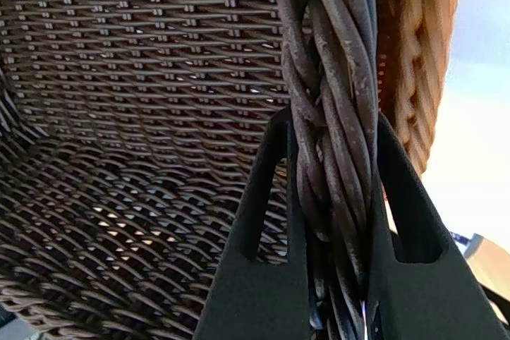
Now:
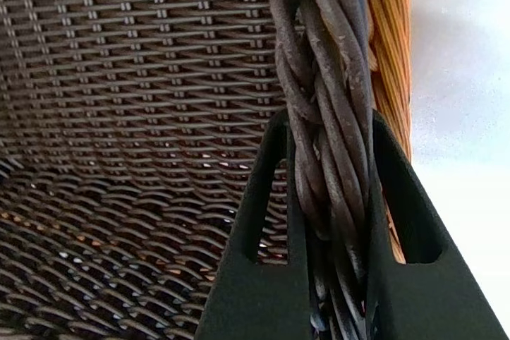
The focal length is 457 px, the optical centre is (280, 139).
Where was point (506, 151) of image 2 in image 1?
out of view
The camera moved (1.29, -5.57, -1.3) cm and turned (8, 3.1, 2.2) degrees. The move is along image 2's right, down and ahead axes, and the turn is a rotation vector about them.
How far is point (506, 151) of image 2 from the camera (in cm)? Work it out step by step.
In image 1: out of view, so can't triangulate
Depth by eye ≈ 25.0 cm
